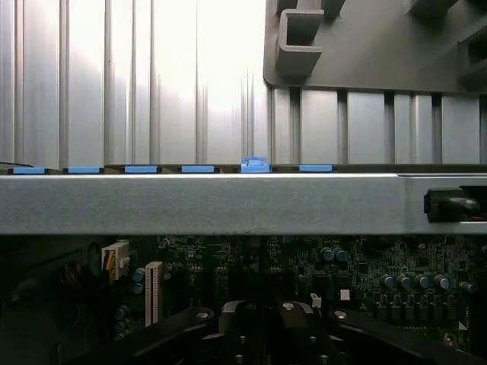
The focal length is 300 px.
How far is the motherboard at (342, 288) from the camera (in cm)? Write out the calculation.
True span ≈ 27.3 cm
Edges: (120, 281), (475, 293)
Span in pixels = √((475 − 120)² + (293 − 281)²) = 355 px
Depth = focal length × true span / span in pixels = 300 × 27.3 / 355 = 23.1 cm
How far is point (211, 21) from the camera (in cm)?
25.2
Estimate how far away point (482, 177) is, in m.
0.082
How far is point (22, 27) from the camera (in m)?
0.251
